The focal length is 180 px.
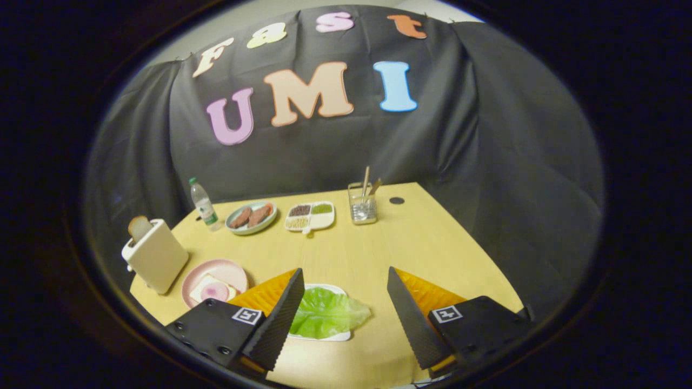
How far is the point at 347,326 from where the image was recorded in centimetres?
21.1

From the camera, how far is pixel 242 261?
0.390 metres

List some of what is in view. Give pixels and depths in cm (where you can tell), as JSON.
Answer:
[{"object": "white tray", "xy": [341, 336]}, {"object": "green lettuce leaf", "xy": [327, 313], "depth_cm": 23.5}, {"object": "pink plate", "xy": [233, 270], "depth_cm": 32.9}, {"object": "cream toaster", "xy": [157, 255]}, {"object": "wooden table", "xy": [378, 248], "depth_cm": 42.1}, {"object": "bread slice", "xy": [139, 227]}]

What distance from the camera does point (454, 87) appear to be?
570 millimetres

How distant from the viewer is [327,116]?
674 millimetres

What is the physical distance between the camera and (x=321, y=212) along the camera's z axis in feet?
1.903

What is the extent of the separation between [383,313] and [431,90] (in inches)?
37.56

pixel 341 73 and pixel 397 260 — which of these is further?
pixel 341 73

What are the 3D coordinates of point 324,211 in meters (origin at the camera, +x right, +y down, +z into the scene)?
(-0.088, 0.038, 0.583)

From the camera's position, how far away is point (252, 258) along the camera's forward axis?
15.92 inches

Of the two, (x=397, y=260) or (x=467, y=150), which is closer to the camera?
(x=397, y=260)

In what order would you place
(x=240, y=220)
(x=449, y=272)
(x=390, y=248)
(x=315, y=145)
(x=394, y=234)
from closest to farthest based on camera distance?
(x=449, y=272), (x=390, y=248), (x=394, y=234), (x=240, y=220), (x=315, y=145)

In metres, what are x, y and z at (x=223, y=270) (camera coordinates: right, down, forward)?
(-0.321, 0.202, 0.330)

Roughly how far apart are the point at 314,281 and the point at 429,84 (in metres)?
0.984

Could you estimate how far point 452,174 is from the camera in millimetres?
793

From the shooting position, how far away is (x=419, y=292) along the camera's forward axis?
9.6cm

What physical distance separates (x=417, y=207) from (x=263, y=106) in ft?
2.659

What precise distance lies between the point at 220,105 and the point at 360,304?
1.059 meters
